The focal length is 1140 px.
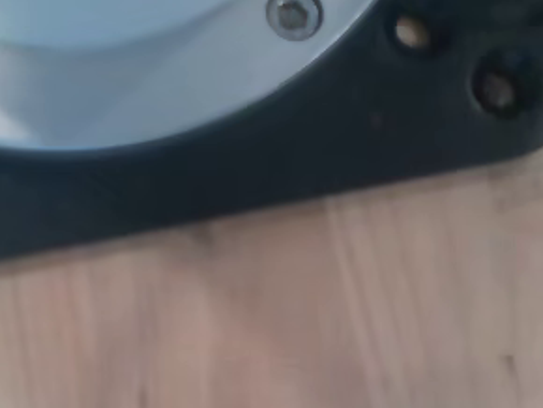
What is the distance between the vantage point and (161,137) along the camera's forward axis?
163 millimetres

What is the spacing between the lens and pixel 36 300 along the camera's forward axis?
0.180 meters

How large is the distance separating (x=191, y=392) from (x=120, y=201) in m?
0.034

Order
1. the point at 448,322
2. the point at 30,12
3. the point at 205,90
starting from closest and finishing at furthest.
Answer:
the point at 30,12 → the point at 205,90 → the point at 448,322

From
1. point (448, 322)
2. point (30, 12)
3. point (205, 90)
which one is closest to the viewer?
point (30, 12)

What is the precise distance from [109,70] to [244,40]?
1.9 cm

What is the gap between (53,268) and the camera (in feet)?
0.593

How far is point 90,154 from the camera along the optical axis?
6.42 inches

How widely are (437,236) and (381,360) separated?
0.022 m

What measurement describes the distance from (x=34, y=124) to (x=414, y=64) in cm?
6.1

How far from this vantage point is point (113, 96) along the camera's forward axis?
0.161 metres

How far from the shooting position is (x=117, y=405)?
7.07 inches

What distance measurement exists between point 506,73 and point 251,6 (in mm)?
62

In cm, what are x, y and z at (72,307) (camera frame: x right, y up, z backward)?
(-3.1, -1.6, -18.0)

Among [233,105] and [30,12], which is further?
[233,105]

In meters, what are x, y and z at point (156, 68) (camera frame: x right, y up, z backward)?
(-0.015, 0.018, -0.153)

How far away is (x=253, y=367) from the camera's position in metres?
0.182

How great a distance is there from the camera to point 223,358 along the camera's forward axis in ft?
0.597

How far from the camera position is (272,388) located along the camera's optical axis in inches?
7.18

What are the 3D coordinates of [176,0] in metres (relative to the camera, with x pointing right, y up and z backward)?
(-0.010, 0.022, -0.127)

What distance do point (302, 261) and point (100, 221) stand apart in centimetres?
3.3

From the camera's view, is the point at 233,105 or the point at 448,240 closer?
the point at 233,105

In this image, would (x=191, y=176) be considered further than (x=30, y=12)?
Yes
